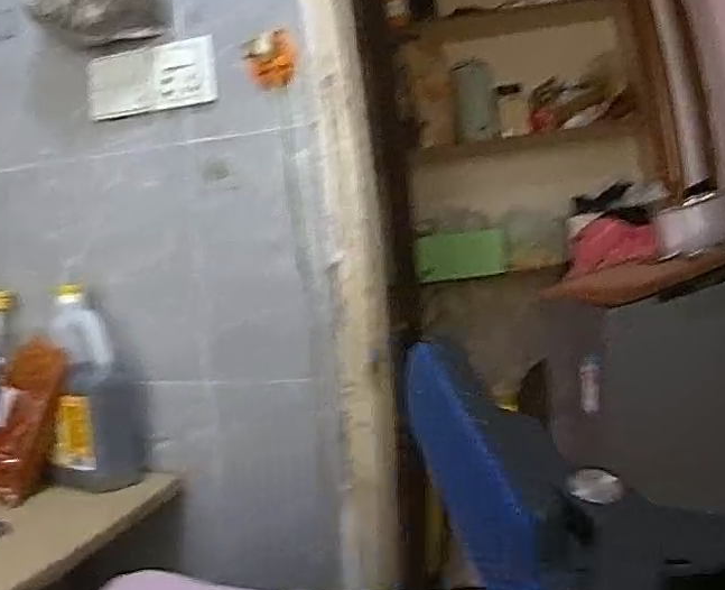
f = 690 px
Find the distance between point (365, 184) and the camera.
Around 81.5 cm

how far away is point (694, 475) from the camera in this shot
Around 110.7 cm

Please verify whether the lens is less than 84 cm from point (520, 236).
No

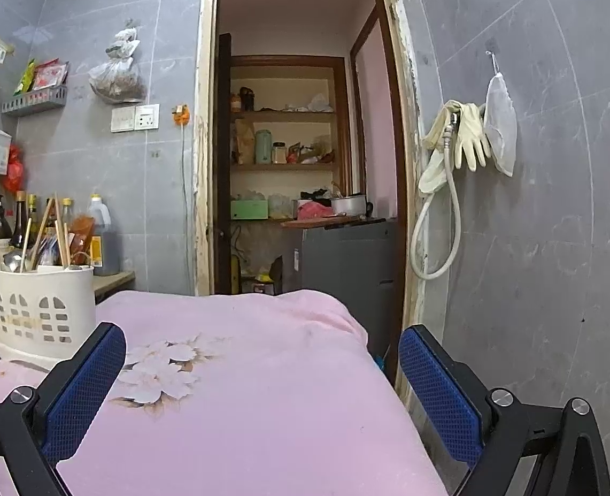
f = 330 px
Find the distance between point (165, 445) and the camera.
Around 21.6 cm

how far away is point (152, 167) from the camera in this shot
Around 93.0 cm

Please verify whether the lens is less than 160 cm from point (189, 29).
Yes

